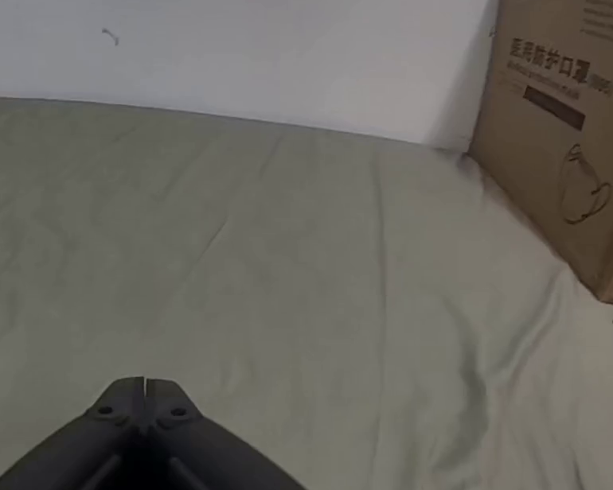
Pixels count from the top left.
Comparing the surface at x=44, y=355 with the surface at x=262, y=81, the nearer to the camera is the surface at x=44, y=355.
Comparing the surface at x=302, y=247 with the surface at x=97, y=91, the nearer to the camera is the surface at x=302, y=247.
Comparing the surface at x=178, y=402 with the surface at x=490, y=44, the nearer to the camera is the surface at x=178, y=402.
